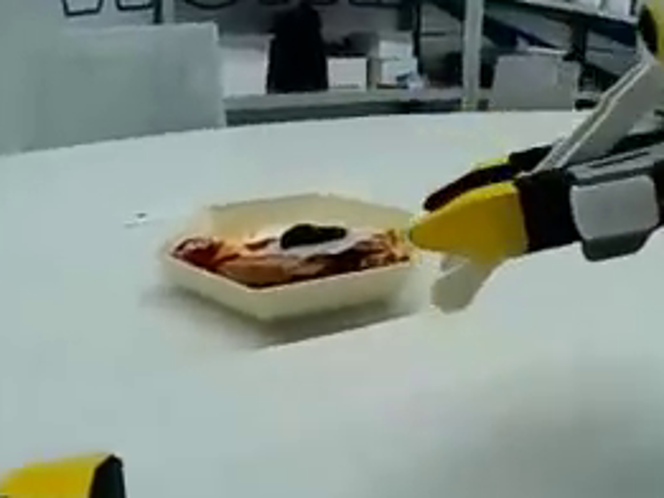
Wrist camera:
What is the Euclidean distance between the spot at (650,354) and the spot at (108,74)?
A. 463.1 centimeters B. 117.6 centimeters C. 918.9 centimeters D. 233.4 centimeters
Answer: B.
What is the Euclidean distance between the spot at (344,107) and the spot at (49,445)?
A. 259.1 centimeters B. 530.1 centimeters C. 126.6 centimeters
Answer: A.
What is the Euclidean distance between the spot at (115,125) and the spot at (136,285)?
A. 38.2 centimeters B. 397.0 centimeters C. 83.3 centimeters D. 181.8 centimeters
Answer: C.
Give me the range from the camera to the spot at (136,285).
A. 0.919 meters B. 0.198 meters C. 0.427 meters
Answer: C.
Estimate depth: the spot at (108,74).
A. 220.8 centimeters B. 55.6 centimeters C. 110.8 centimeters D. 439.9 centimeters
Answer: C.
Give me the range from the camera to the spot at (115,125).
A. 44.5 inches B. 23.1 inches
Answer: A.
